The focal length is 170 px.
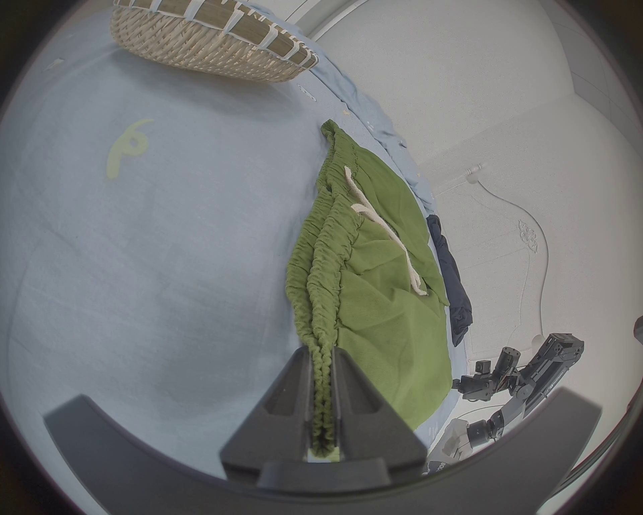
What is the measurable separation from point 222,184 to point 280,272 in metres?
0.069

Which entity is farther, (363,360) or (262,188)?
(262,188)

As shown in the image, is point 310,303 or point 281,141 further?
point 281,141

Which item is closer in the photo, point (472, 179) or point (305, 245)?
point (305, 245)

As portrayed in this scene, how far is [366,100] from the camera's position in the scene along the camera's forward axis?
507mm

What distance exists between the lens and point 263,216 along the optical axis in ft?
0.372

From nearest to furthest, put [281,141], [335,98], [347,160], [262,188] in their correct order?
[262,188] → [281,141] → [347,160] → [335,98]

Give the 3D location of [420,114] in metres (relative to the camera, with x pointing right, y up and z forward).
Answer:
(0.904, 1.304, 1.161)

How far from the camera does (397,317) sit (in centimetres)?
12.3

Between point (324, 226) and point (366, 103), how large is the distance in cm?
69.8

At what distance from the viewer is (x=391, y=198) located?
8.42 inches

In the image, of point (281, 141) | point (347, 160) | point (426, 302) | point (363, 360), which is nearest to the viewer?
point (363, 360)

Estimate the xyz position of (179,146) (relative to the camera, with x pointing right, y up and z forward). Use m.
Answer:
(-0.092, 0.072, 0.080)

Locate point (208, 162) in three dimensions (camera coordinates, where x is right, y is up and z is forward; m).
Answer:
(-0.074, 0.063, 0.093)

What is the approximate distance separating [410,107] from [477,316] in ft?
5.596

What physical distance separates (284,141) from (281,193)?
7.3 cm

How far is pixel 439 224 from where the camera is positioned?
2.265ft

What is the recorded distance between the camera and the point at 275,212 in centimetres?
12.2

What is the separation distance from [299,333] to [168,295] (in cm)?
6.9

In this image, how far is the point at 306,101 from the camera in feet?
0.802

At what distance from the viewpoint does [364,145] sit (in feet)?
1.287

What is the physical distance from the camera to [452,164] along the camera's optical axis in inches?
49.64
